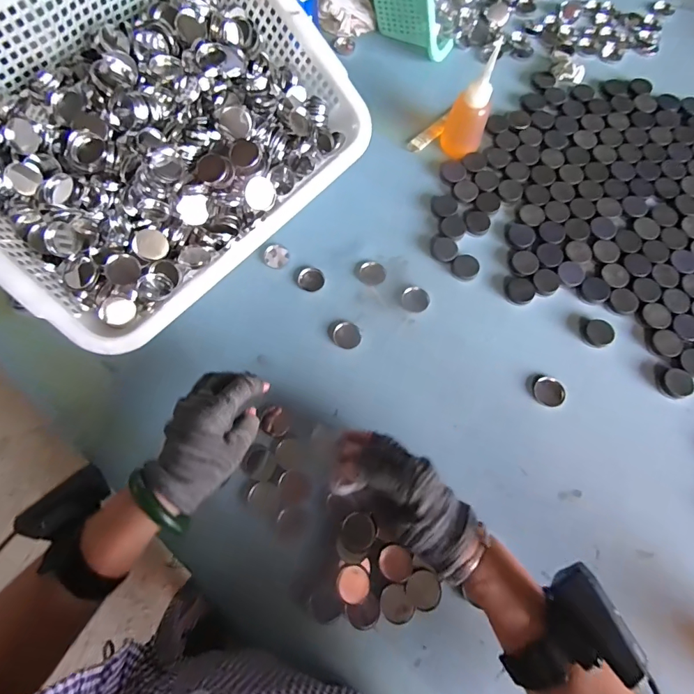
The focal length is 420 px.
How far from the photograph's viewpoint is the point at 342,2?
626 mm

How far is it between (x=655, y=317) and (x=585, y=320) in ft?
0.280

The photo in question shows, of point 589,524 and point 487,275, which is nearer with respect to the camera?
point 589,524

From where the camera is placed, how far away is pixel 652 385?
50.8 centimetres

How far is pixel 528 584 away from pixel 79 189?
0.553m

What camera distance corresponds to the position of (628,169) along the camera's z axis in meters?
0.587

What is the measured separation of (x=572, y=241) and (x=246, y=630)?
0.592 meters

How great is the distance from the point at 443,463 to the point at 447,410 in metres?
0.060

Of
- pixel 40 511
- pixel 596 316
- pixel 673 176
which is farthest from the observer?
pixel 673 176

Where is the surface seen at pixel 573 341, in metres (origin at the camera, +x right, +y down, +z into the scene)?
(0.273, -0.011, 0.520)

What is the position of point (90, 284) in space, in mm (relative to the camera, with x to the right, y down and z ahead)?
(-271, -68, 425)

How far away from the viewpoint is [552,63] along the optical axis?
2.104ft

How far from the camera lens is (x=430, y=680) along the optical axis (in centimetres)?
42.7

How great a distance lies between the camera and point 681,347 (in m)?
0.520

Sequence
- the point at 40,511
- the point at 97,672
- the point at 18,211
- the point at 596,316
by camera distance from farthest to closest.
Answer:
the point at 596,316, the point at 18,211, the point at 40,511, the point at 97,672

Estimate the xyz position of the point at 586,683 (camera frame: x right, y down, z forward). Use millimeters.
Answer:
(171, 238, 329)

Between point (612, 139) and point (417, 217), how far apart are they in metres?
0.315

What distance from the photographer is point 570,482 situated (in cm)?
47.9

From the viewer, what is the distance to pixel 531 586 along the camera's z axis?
1.160ft

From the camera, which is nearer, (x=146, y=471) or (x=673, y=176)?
(x=146, y=471)

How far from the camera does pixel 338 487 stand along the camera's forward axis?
1.342 feet

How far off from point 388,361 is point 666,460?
1.051 feet

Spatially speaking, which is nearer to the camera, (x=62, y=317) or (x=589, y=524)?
(x=62, y=317)
